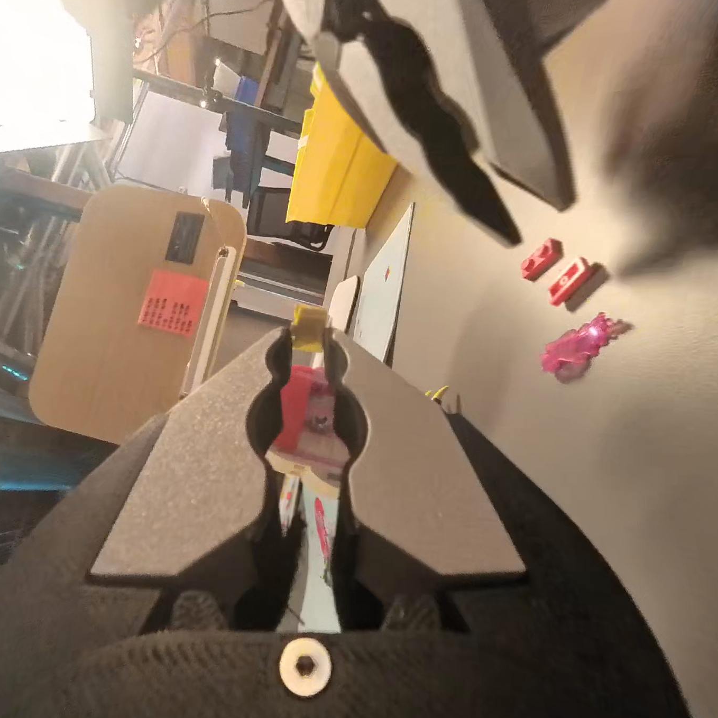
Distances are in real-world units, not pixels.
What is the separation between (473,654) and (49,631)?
55 millimetres

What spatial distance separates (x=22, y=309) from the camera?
10.514 feet

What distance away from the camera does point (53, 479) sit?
4498 mm

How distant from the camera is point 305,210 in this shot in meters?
0.525

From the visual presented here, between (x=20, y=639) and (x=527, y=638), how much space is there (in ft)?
0.220

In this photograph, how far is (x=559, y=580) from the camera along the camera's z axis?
0.217 feet

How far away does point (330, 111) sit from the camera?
1.360 ft

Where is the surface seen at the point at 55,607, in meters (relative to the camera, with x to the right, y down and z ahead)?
(-0.043, 0.035, 0.053)

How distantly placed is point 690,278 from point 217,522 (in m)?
0.127

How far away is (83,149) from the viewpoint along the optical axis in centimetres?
327.1

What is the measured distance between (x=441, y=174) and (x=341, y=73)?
66mm

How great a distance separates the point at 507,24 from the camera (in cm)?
11.8

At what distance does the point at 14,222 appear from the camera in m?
2.970

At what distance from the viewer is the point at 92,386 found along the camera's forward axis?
20.17 inches

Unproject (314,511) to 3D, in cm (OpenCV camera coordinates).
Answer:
(-4.2, 13.2, 36.1)

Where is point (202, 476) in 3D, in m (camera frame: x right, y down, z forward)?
(-0.030, 0.022, 0.076)
